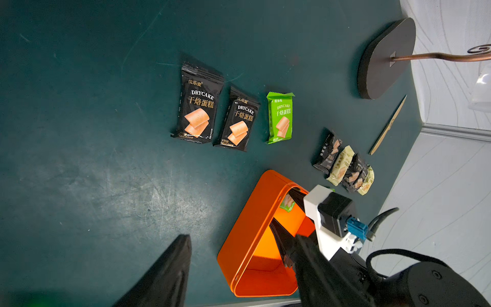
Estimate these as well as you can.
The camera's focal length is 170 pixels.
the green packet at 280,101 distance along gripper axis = 20.1 cm
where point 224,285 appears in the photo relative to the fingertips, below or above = Below
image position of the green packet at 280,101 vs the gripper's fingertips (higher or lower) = Higher
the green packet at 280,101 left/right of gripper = Right
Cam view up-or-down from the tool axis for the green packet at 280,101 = Up
